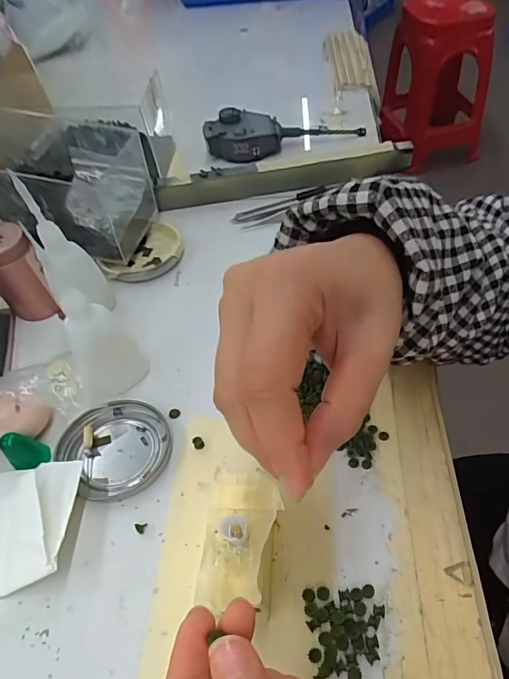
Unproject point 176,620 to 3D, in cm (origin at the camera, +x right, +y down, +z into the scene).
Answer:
(-4.7, 16.6, 22.0)

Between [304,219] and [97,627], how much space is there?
25.4cm

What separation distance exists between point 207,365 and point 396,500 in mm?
193

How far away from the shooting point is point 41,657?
218 millimetres

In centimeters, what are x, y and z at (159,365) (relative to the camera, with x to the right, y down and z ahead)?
(-7.4, 3.1, 36.1)

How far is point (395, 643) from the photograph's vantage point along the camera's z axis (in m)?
0.19

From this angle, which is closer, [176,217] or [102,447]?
[102,447]

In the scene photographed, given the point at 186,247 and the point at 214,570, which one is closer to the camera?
the point at 214,570

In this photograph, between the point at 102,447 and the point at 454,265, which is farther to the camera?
the point at 102,447

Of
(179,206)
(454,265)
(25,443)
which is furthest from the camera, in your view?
(179,206)

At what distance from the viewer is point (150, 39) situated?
1.00 metres

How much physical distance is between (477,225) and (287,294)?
0.20m

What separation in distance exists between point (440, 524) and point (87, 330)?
10.61 inches

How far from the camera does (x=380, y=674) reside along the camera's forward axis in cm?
18.0

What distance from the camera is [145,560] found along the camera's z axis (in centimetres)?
25.0

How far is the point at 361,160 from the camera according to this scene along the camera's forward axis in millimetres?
506

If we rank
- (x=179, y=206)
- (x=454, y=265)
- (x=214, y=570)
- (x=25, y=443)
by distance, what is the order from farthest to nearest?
(x=179, y=206) > (x=25, y=443) > (x=454, y=265) > (x=214, y=570)

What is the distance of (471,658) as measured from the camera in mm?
177

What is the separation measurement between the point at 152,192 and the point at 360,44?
1.583 ft

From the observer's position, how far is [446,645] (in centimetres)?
18.3

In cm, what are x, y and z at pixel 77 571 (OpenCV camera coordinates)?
(-11.1, 14.9, 25.1)

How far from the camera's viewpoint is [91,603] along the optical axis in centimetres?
23.5

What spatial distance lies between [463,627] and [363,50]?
826mm
